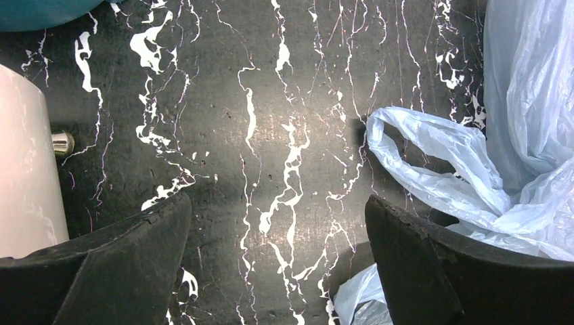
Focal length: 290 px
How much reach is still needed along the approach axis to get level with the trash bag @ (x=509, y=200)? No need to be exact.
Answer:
0.05 metres
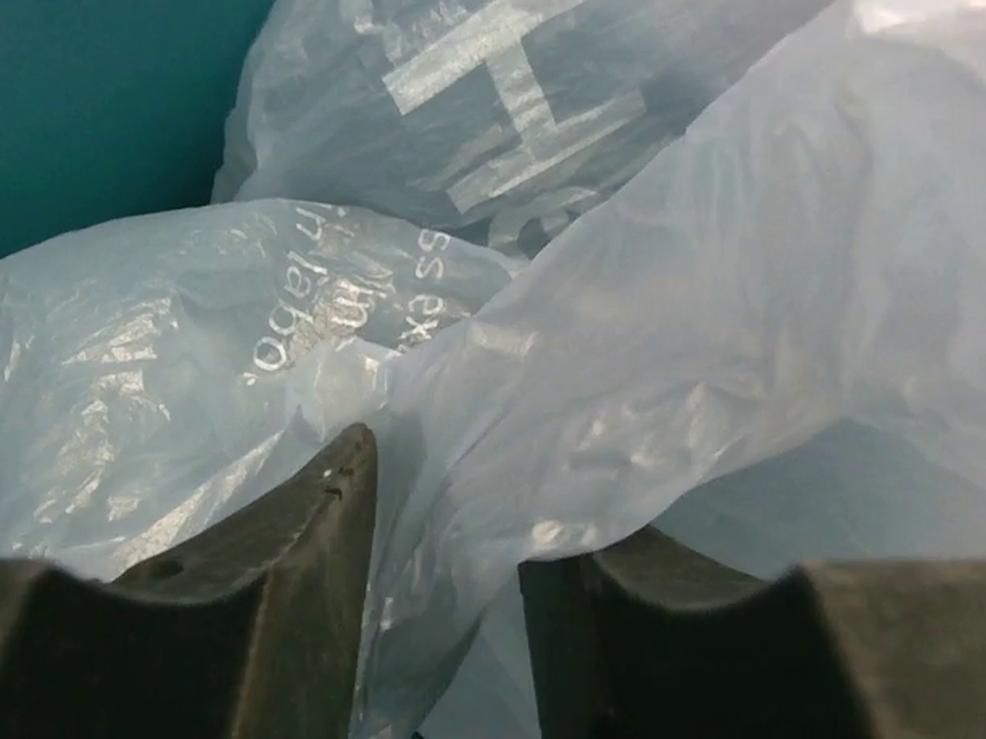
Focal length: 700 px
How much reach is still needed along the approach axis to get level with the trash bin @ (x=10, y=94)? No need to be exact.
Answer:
0.05 metres
